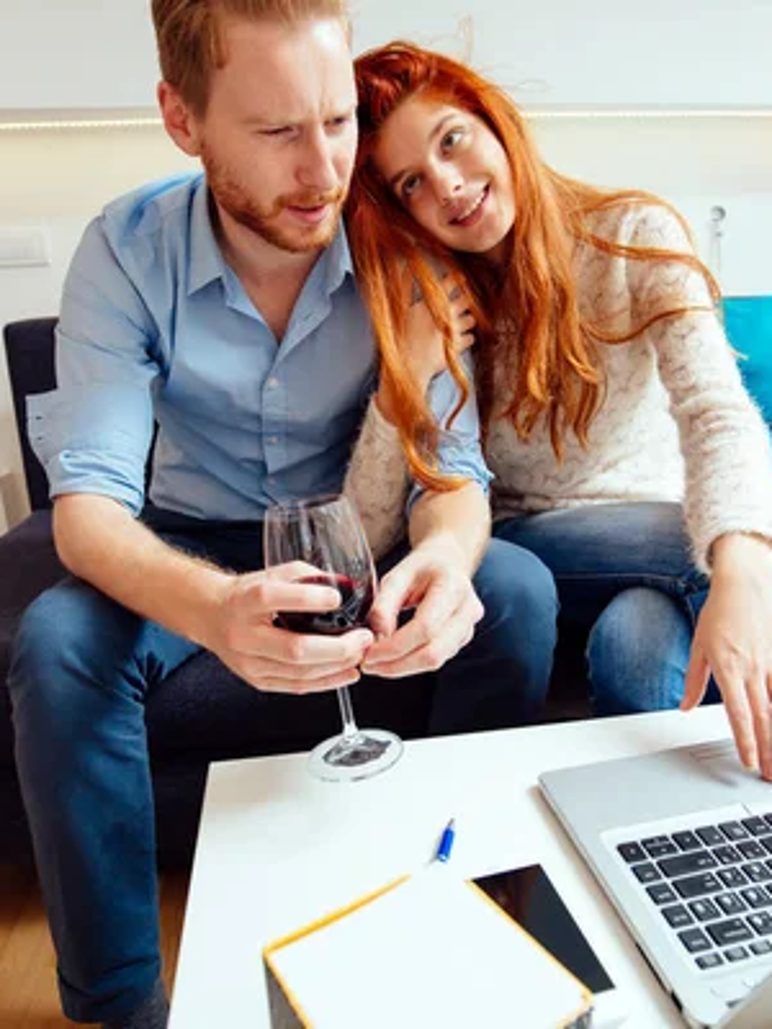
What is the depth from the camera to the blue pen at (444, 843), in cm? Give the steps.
Edges: (452, 817), (441, 863)
True span parallel to the image plane ~ 3.2 cm
Span in the image = sqrt((452 - 441)**2 + (863 - 817)**2) = 47 px
Focal length ~ 790 px
Distance from the camera = focal length * true span / span in the image = 790 * 3.2 / 47 = 53.8 cm
